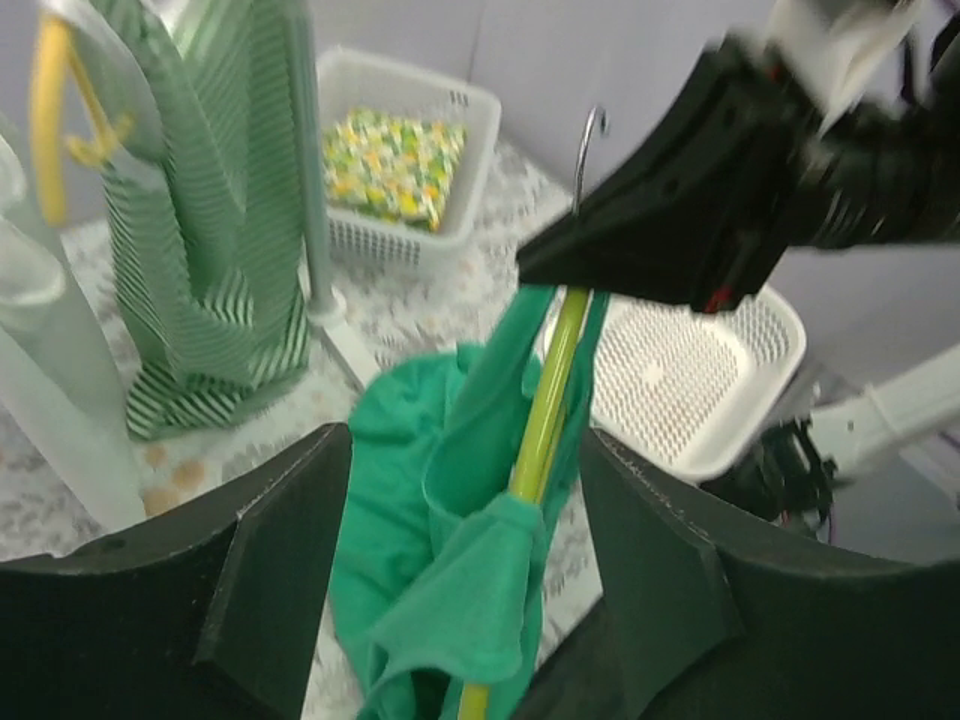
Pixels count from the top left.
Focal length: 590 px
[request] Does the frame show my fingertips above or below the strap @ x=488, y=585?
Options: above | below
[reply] above
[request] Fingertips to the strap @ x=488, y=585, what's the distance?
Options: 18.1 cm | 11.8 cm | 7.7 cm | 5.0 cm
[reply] 11.8 cm
